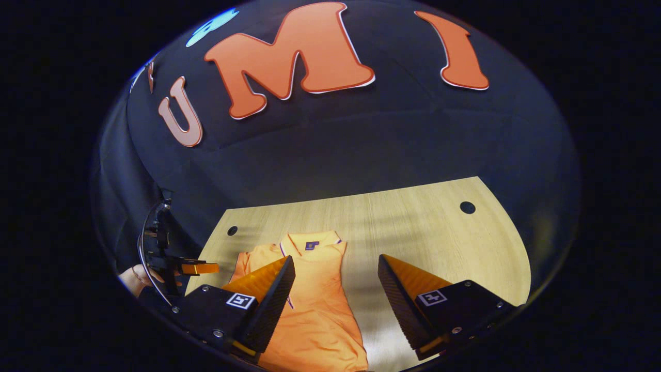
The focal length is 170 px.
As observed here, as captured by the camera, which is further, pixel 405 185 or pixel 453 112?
pixel 405 185

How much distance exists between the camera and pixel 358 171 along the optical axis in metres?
0.464

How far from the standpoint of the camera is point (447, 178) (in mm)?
450

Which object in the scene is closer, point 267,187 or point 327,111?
point 327,111

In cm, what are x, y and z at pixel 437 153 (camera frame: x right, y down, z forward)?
(28.9, -11.3, 37.5)

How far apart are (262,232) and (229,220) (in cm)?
23.5

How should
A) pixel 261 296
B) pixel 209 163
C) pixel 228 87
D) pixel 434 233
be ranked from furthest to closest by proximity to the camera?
pixel 209 163, pixel 434 233, pixel 228 87, pixel 261 296

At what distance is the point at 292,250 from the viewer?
1.350 feet

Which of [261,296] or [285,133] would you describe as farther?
[285,133]

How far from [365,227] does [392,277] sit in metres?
0.341

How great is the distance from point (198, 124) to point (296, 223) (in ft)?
1.570

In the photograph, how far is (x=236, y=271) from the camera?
1.237 feet

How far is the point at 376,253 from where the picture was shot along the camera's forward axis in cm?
35.6

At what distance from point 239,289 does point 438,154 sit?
0.500 m

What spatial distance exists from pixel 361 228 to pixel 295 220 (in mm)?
220

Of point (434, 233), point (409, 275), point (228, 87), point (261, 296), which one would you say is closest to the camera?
point (261, 296)

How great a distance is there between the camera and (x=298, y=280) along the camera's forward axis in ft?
1.071

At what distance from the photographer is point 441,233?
338 mm

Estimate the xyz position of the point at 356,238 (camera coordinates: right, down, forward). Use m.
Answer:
(0.065, 0.143, 0.408)

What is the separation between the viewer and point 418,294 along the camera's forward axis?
0.230 feet

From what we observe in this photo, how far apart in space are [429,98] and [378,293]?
476mm

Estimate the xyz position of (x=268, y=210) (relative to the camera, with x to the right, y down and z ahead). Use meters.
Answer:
(-0.246, 0.088, 0.610)

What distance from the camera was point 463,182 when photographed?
0.445m
